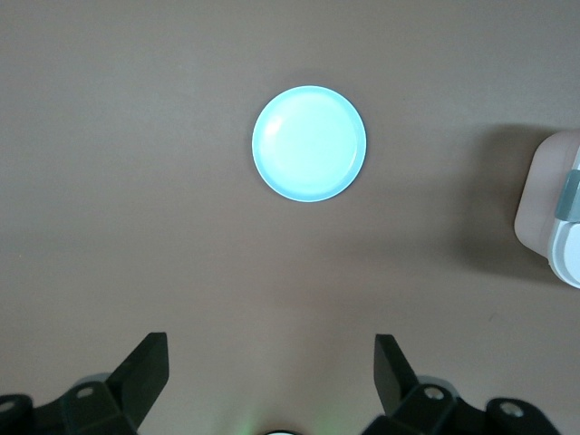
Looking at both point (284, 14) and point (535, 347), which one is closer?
point (284, 14)

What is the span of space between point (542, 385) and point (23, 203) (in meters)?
1.027

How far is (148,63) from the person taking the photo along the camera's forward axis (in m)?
0.574

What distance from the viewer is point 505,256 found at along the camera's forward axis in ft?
2.016

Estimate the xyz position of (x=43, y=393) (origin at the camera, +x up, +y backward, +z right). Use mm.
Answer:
(-355, -717, -512)

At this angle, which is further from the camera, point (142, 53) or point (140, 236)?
point (140, 236)

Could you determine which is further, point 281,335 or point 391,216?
point 281,335

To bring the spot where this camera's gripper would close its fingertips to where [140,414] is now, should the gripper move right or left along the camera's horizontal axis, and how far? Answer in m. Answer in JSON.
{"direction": "left", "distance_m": 0.044}

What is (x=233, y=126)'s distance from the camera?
589 millimetres

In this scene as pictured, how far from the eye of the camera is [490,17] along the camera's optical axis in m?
0.537

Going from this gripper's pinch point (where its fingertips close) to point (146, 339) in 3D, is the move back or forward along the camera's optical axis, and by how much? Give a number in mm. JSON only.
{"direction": "back", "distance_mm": 20}

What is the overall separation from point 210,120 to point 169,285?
0.311 meters

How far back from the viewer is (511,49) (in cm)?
54.5

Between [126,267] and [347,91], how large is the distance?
50.4 cm

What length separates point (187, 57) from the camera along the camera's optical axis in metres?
0.569

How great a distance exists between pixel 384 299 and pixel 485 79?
40.4 cm

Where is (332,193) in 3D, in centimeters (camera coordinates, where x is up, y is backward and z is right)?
(4.7, -59.0, 6.6)

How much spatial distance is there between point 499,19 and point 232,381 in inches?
30.72

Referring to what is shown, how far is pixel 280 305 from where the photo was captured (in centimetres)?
65.3

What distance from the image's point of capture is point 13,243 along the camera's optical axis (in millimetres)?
651

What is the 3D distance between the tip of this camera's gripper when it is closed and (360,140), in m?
0.466

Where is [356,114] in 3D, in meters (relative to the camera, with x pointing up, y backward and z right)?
(0.170, -0.558, 0.101)

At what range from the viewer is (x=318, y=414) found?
698mm

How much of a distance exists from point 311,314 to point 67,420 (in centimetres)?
58.0

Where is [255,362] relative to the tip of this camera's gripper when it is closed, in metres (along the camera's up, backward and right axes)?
(-0.213, -0.516, -0.063)
